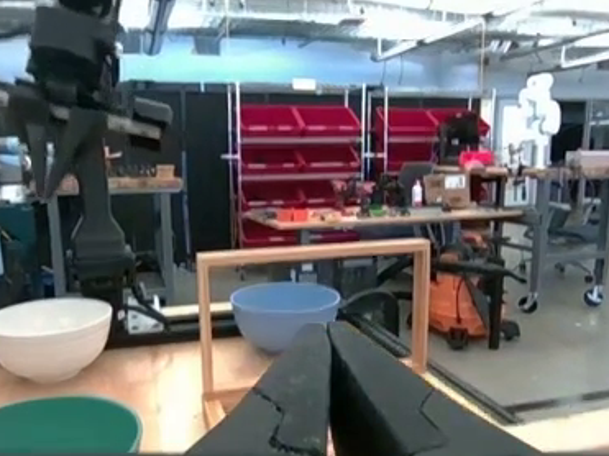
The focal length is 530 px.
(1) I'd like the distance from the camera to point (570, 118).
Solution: Roughly 570.5 cm.
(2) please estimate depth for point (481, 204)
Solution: Point (481, 204) sits about 387.7 cm away.
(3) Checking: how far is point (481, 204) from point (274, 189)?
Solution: About 153.3 cm.
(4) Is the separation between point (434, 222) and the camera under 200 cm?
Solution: No
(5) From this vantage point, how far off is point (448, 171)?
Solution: About 380.1 cm.
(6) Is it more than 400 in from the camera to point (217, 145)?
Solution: No
